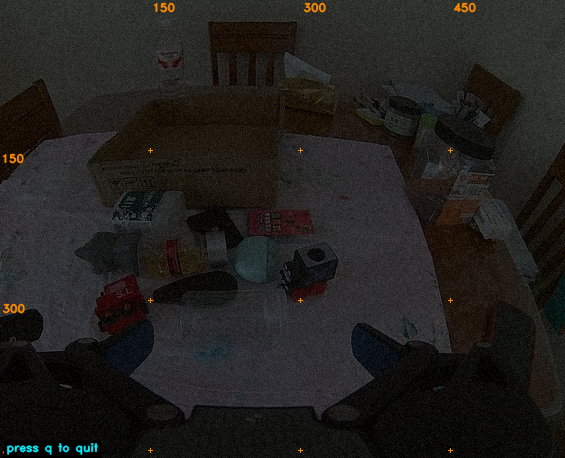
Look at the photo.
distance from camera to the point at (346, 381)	0.244 m
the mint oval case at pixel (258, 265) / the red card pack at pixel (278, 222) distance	0.078 m
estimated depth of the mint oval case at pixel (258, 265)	0.310 m
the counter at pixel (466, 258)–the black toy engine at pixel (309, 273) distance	0.246 m
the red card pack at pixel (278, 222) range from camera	0.371 m
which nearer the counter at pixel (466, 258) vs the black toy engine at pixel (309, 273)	The black toy engine
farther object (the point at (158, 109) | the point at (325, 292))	The point at (158, 109)
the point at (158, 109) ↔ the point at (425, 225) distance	0.506 m
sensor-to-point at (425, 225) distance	0.408 m
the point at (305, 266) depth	0.277 m
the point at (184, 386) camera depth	0.230 m
